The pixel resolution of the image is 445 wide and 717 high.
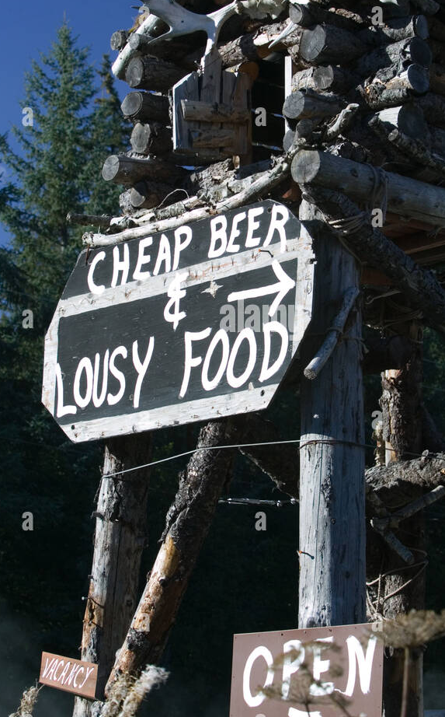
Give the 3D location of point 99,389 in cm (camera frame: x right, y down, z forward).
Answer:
(-86, 21, 831)

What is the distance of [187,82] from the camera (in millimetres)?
8626

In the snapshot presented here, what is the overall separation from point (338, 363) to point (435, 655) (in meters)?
22.0

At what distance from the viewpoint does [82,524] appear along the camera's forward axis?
25.3m

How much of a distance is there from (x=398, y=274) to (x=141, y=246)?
74.1 inches

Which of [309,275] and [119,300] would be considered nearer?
[309,275]

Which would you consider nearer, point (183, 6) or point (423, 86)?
point (423, 86)

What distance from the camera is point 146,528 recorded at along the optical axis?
362 inches

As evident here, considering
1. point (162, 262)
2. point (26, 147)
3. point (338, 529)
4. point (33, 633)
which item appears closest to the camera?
point (338, 529)

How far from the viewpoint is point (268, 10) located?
848 cm

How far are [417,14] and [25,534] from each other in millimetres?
18693

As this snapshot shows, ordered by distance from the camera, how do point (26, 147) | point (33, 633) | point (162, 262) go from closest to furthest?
1. point (162, 262)
2. point (33, 633)
3. point (26, 147)

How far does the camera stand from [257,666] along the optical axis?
581cm

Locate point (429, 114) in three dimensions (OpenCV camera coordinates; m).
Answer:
(1.46, -1.71, 8.26)

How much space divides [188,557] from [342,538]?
8.64 feet

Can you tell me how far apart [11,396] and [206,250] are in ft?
60.9

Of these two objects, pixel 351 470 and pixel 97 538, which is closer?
pixel 351 470

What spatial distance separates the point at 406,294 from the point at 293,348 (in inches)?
57.7

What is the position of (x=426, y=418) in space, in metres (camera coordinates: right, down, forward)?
(1.80, 0.53, 10.38)

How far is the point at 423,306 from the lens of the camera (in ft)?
25.6

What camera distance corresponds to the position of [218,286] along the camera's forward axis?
7449 mm

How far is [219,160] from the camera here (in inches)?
350

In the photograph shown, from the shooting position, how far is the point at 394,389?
10.2m
